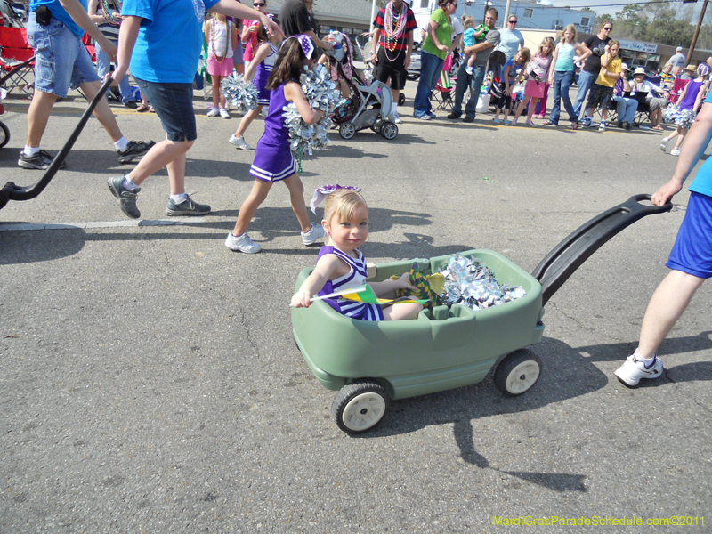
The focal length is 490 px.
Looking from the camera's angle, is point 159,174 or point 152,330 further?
point 159,174

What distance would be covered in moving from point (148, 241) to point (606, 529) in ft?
11.9

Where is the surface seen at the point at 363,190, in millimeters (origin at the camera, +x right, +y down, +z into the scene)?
(86, -875, 5621)

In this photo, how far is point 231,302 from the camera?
10.9 feet

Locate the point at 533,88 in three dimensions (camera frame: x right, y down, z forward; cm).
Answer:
(379, -381, 1055)

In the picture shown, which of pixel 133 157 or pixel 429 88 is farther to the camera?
pixel 429 88

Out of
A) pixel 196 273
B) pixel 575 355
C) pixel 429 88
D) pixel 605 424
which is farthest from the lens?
pixel 429 88

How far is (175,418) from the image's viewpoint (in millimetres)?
2330

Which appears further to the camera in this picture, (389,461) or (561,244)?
(561,244)

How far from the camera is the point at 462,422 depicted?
248 centimetres

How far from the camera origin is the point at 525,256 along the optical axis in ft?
14.3

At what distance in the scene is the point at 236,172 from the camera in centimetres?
590

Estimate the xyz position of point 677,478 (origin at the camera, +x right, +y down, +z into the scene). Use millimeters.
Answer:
(1448, 951, 2225)

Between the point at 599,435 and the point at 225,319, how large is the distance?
7.22ft

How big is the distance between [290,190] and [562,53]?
30.6 feet

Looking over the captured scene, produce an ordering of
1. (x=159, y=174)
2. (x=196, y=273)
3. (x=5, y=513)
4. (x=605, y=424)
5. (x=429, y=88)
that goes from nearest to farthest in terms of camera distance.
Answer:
(x=5, y=513), (x=605, y=424), (x=196, y=273), (x=159, y=174), (x=429, y=88)

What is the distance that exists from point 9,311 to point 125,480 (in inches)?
64.4

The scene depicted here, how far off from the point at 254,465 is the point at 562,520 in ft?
4.24

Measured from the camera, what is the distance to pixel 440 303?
9.27 feet

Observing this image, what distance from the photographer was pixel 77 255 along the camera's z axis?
3705 mm

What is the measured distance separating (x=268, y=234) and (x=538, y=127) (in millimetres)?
8624

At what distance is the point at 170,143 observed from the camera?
3.92 m

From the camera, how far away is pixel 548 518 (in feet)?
6.57
